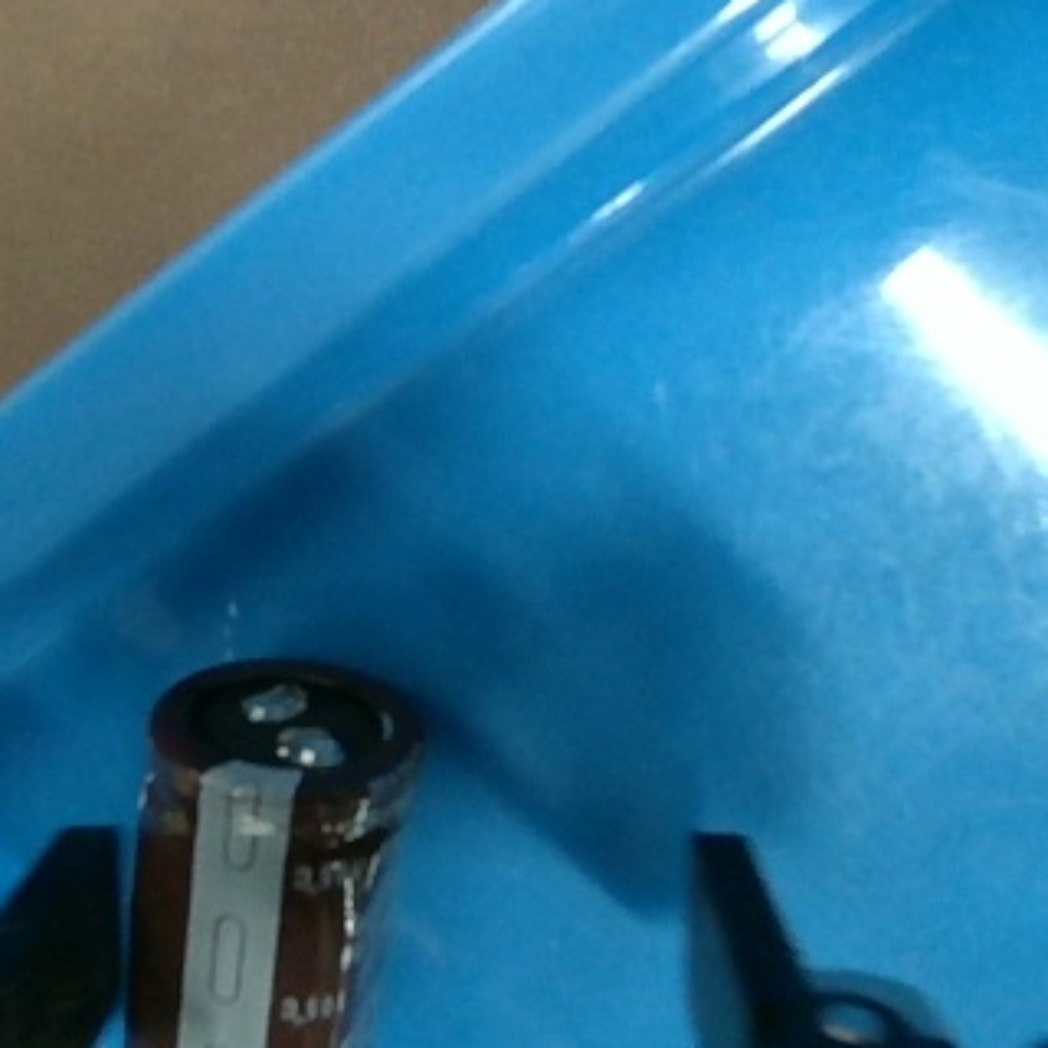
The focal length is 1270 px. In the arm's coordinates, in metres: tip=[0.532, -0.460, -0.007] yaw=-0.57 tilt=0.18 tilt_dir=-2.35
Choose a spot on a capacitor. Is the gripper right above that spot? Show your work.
Capacitor: at (286, 761)
Spot straight below the gripper: (402, 926)
Error right in the picture ≈ -0.006 m
Error up in the picture ≈ 0.040 m
Picture right, in the arm's axes = (cos(yaw), sin(yaw)) = (cos(-0.57), sin(-0.57)) = (0.842, -0.540)
Picture up, in the arm's axes = (-sin(yaw), cos(yaw)) = (0.540, 0.842)
Move = error right · picture right + error up · picture up = -0.006 · (0.842, -0.540) + 0.040 · (0.540, 0.842) = (0.017, 0.037) m
New position = tip + move = (0.532, -0.460) + (0.017, 0.037) = (0.549, -0.423) m
Distance to move = √(0.017² + 0.037²) = 0.041 m
Lined up (within 0.02 m)? 0.041 ≥ 0.02, so no
